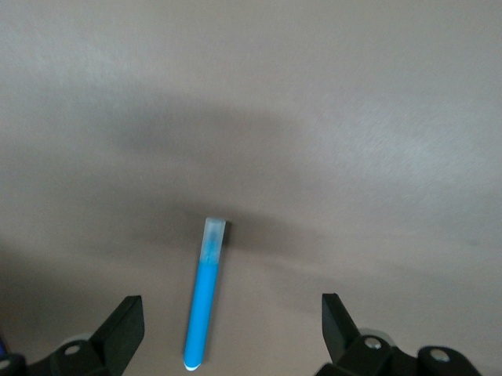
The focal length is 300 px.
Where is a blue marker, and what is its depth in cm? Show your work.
Position in the image: (215, 226)
Opposite edges: (193, 293), (213, 296)
Span in pixels = √((213 - 193)² + (296 - 293)²) = 20 px
Actual span ≈ 1.5 cm
Depth = focal length · actual span / span in pixels = 300 · 1.5 / 20 = 22.5 cm
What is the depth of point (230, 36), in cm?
21.0
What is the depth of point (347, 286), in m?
0.236
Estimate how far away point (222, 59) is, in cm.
21.4
